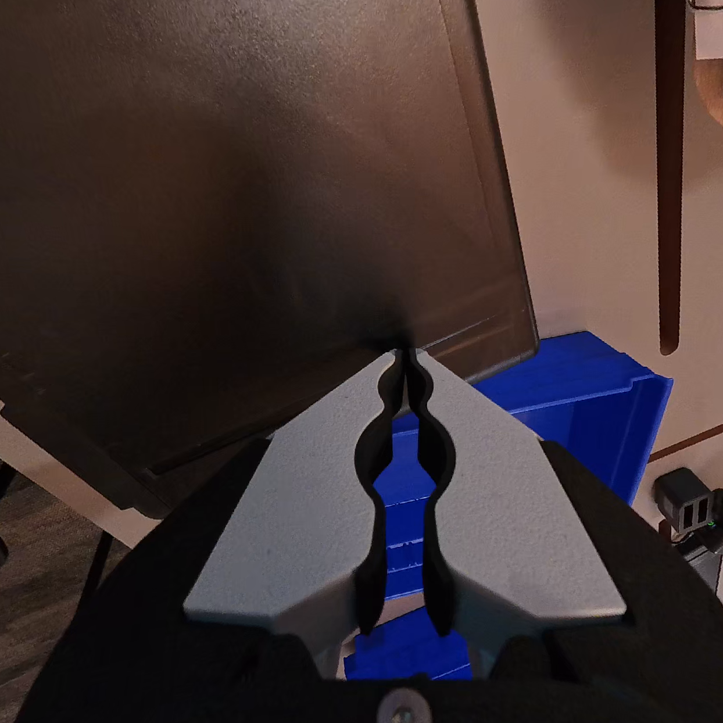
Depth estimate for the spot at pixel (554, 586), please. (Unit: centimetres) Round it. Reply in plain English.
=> The spot at pixel (554, 586) appears at a camera distance of 6 centimetres.
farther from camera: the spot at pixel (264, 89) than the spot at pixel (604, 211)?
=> Nope.
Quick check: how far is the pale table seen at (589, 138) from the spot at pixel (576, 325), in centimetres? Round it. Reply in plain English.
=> Between the pale table seen at (589, 138) and the spot at pixel (576, 325), the distance is 16 centimetres.
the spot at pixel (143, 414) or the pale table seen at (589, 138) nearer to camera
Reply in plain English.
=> Weighing the spot at pixel (143, 414) against the pale table seen at (589, 138) for camera distance, the nearer is the spot at pixel (143, 414).
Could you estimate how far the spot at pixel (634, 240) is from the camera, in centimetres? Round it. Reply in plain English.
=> The distance from the camera to the spot at pixel (634, 240) comes out to 38 centimetres.
